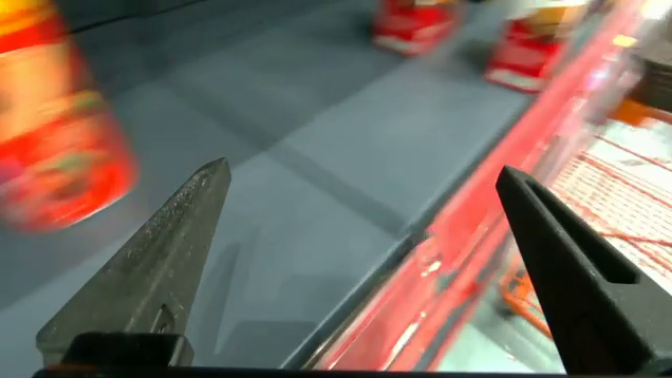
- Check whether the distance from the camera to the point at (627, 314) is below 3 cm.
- nope
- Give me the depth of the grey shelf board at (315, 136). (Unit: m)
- 0.256 m
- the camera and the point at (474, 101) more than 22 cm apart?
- yep
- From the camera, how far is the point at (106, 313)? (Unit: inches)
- 2.7 in
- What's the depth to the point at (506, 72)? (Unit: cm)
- 30.3 cm
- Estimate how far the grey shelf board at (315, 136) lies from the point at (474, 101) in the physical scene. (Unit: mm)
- 139 mm
